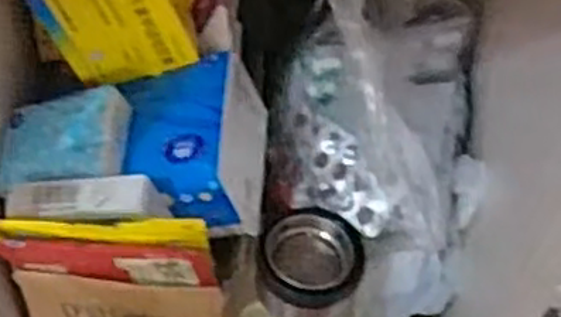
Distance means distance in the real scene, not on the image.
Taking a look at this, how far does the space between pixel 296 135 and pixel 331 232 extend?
0.068 metres

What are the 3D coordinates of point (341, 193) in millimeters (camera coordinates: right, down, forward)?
(37, 21, 572)

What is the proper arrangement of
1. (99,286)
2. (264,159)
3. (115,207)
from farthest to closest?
1. (264,159)
2. (99,286)
3. (115,207)

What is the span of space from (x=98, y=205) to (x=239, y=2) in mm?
210

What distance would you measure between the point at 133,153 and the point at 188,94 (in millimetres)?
50

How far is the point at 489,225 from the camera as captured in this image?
22.88 inches

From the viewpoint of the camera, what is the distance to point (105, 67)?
533 mm

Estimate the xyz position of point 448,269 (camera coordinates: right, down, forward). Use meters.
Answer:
(0.108, 0.071, 0.611)

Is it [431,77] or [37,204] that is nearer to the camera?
[37,204]

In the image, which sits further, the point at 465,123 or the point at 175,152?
the point at 465,123

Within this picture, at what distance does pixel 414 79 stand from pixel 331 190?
8.6cm

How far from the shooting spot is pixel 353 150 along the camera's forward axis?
1.880 ft

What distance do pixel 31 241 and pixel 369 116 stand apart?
0.682 ft

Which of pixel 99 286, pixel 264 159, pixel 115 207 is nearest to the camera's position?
pixel 115 207

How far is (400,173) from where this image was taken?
551 millimetres

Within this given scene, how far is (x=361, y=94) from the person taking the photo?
54.8 centimetres

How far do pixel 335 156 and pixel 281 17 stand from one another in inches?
4.38

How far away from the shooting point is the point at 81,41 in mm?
511

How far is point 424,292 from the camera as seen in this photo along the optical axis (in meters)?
0.610

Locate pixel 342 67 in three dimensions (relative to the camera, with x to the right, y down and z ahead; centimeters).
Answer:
(3.7, -5.5, 56.8)

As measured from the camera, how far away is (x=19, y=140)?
0.514m

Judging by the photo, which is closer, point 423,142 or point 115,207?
point 115,207

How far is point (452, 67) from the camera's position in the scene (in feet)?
1.969
